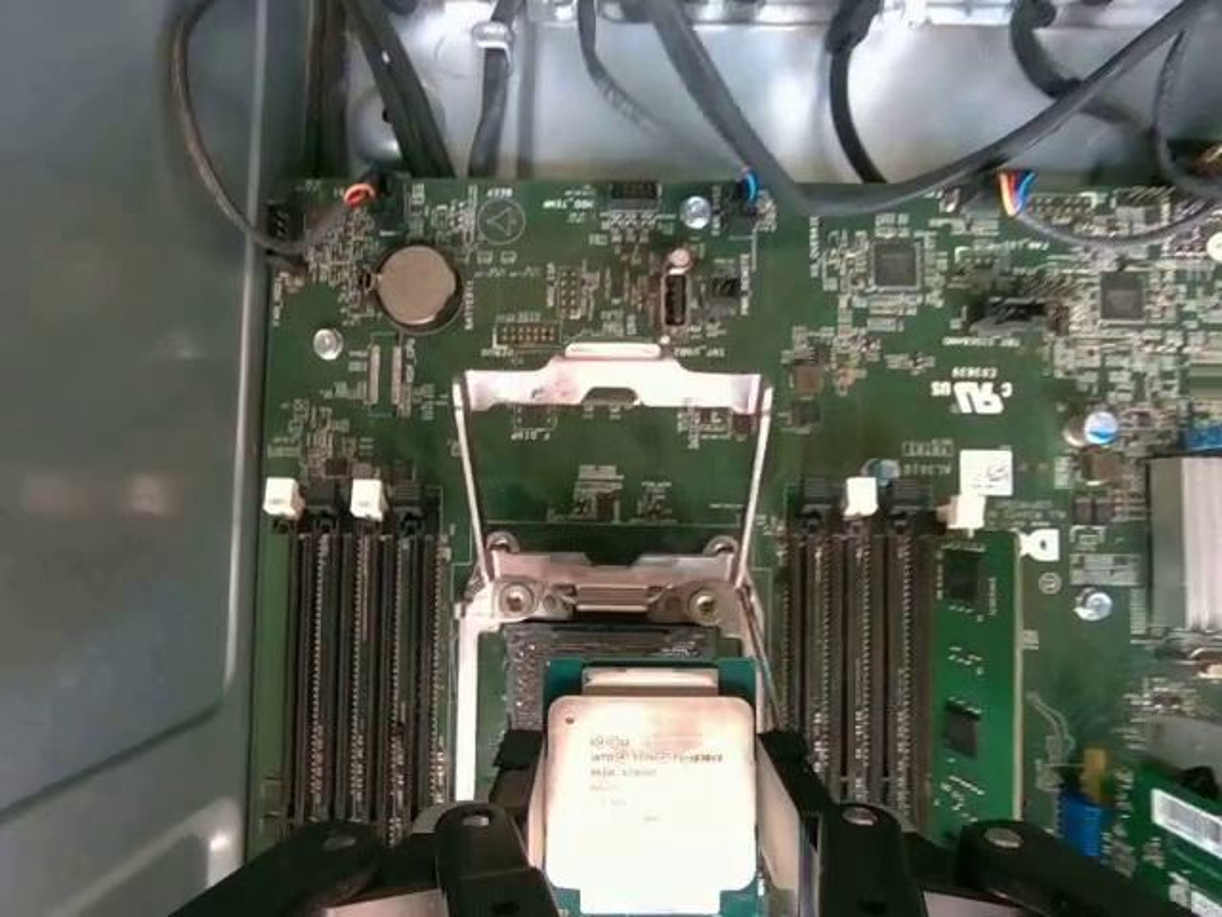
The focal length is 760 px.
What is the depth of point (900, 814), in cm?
18.3
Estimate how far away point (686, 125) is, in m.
0.21
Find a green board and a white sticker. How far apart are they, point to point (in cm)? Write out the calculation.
Green board: pixel (850, 314), depth ≈ 19.3 cm
White sticker: pixel (986, 469), depth ≈ 19.1 cm
Difference across the image ≈ 5.2 cm
Depth difference = 19.3 - 19.1 = 0.2 cm
Straight-line distance = sqrt(difference across the image^2 + depth difference^2) = sqrt(5.2^2 + 0.2^2) = 5.2 cm
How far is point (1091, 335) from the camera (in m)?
0.19
